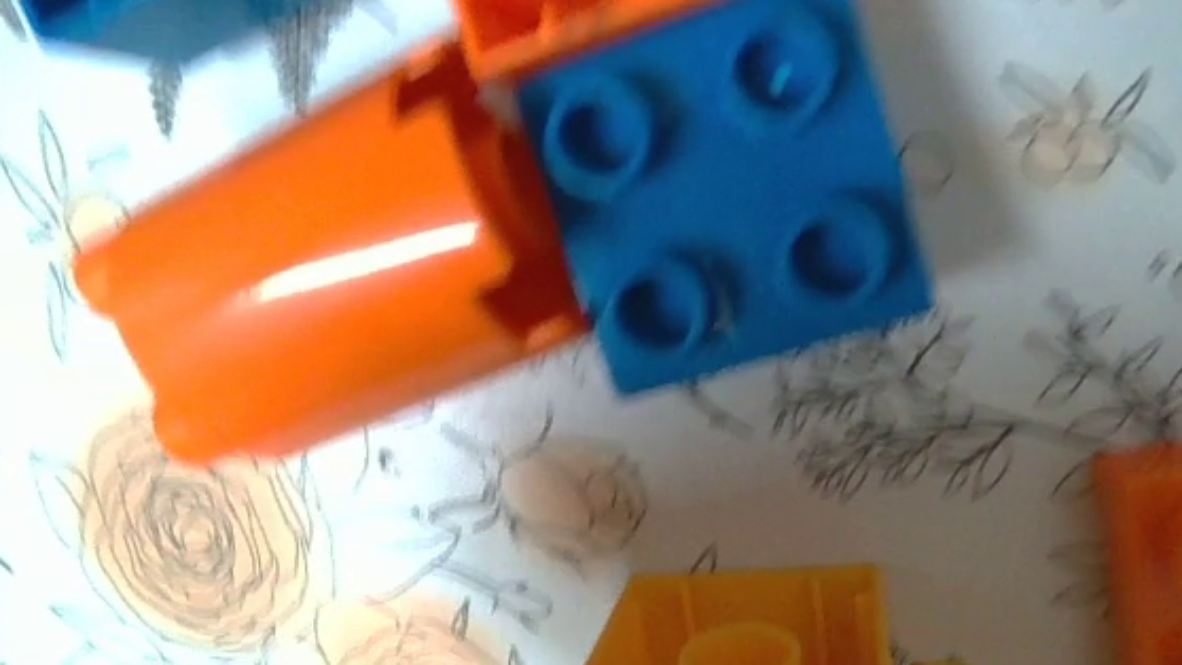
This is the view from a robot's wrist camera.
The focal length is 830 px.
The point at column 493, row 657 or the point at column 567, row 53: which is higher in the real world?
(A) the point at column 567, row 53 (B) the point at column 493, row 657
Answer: (A) the point at column 567, row 53
